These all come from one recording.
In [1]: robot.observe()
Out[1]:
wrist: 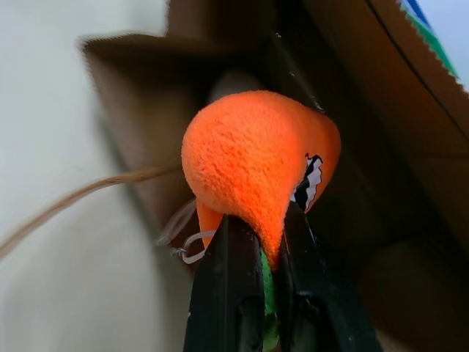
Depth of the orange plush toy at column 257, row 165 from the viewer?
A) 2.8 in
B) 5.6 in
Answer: A) 2.8 in
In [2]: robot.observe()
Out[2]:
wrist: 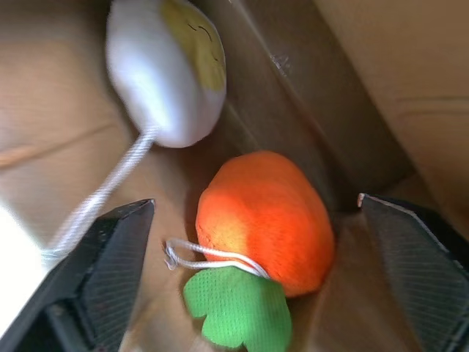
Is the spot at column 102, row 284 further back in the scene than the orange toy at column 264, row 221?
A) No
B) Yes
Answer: A) No
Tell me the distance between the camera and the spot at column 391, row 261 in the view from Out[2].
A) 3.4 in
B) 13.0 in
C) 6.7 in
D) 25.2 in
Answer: A) 3.4 in
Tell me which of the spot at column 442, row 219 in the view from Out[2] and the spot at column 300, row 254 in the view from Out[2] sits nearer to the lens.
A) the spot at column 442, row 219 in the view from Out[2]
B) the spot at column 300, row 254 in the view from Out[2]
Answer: A) the spot at column 442, row 219 in the view from Out[2]
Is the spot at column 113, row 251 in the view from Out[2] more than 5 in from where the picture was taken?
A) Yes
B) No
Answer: B) No
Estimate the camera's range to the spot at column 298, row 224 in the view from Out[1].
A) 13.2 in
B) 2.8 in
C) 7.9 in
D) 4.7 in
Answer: B) 2.8 in
